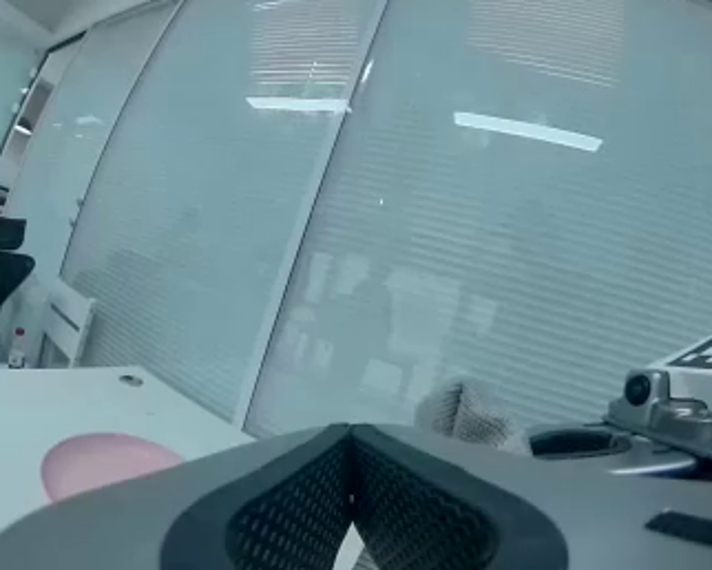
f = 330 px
The nearer to the camera, of the surface at (54, 361) and the surface at (410, 281), is the surface at (410, 281).
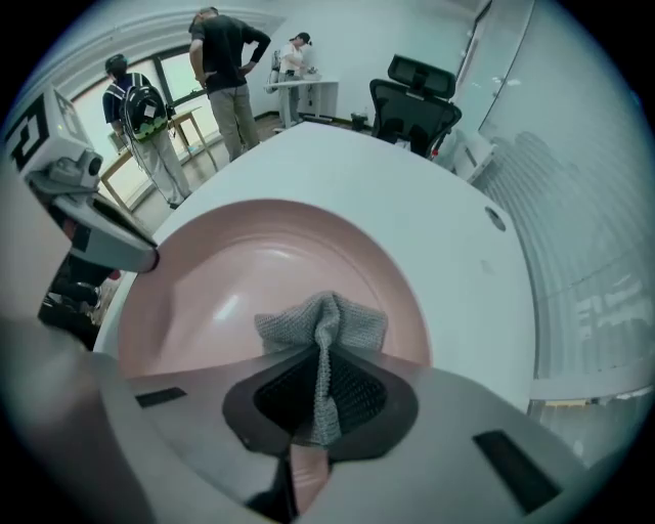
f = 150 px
The nearer to the camera, of the surface at (405, 159) and the cloth near (320, 325), is the cloth near (320, 325).
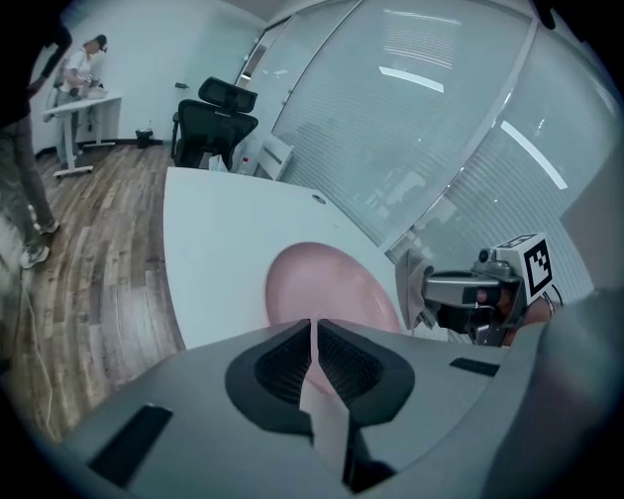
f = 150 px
The nearer to the camera, of the surface at (255, 210) and the surface at (274, 148), is the surface at (255, 210).
